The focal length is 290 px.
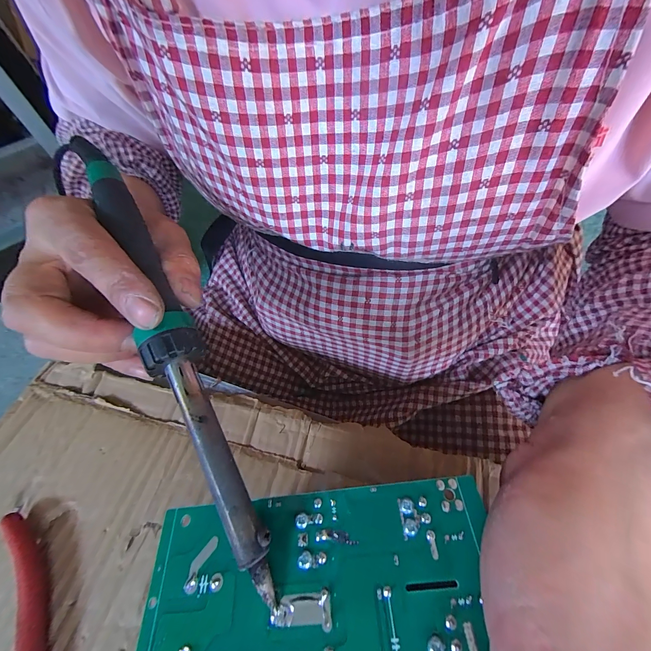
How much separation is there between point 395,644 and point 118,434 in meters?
0.193

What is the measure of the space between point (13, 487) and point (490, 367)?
1.204 ft

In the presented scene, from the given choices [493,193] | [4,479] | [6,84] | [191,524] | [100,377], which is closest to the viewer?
[191,524]

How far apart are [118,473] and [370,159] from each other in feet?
0.782

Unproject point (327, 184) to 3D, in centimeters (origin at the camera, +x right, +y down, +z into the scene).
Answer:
(0.1, -8.3, 17.2)

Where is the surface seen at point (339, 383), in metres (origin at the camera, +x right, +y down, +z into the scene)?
(0.016, 0.067, 0.335)

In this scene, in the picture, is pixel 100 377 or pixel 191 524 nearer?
pixel 191 524

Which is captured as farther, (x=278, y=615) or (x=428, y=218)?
(x=428, y=218)

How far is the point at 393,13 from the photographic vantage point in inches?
4.58

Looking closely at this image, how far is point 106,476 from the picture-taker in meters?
0.183

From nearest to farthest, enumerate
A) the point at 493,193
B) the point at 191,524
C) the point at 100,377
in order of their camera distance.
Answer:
1. the point at 191,524
2. the point at 493,193
3. the point at 100,377

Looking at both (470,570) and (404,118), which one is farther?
(404,118)

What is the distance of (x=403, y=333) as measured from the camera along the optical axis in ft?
0.788

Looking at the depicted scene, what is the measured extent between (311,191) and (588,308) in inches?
6.77

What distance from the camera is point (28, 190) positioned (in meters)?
0.847

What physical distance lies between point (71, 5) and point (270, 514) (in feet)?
0.902

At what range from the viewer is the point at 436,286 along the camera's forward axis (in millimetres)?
237

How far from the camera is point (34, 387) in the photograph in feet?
0.687

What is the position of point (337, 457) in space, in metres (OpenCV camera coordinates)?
(0.008, 0.086, 0.190)

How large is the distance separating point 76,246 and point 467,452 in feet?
1.030

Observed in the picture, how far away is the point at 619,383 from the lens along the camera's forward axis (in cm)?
11.1

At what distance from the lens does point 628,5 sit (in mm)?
93

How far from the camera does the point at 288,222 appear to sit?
0.614ft
